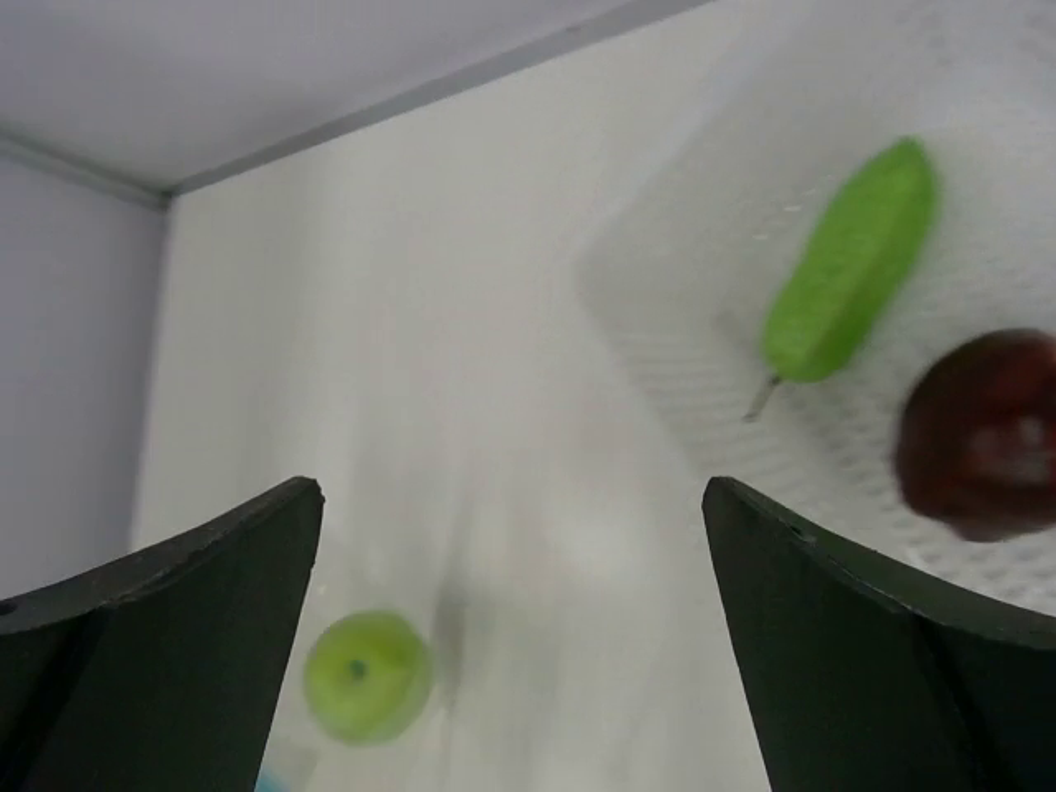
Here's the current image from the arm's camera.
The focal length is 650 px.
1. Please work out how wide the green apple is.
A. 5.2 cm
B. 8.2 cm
B
